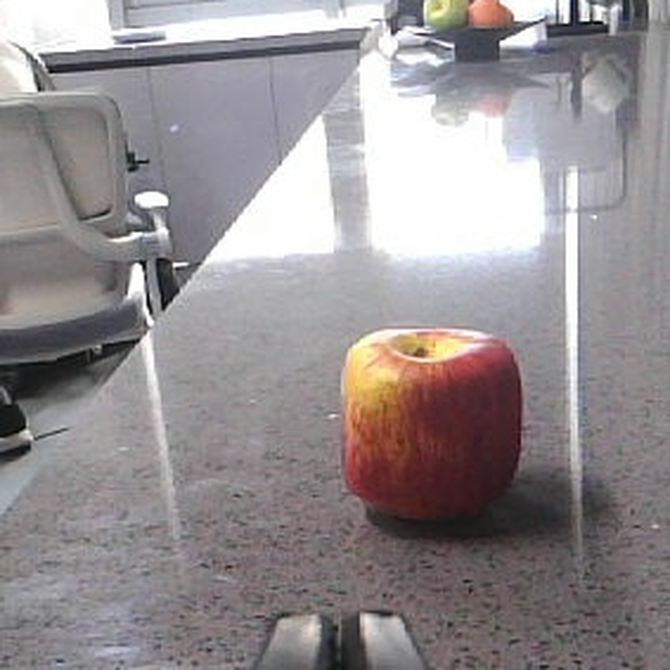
Query: Determine whether the apple at (429,427) is wider than 0.37ft. Answer in JSON.
Result: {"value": false}
Query: which one closer to camera, the fruit bowl at (472,22) or the apple at (429,427)? Answer in JSON.
Result: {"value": "apple"}
Query: Give me the direct distance from the fruit bowl at (472,22) to the apple at (429,427). Use feet. Answer in JSON.
Result: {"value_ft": 6.5}
